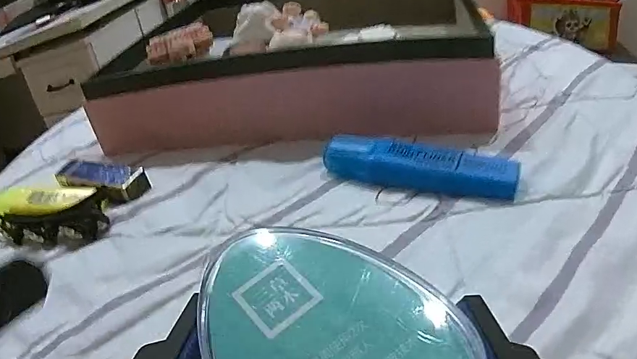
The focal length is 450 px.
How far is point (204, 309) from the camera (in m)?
0.10
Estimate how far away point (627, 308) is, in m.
0.14
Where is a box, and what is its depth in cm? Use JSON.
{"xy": [429, 80], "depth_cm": 24.1}
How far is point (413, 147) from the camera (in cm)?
22.5
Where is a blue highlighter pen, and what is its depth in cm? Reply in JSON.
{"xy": [389, 162], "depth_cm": 21.9}
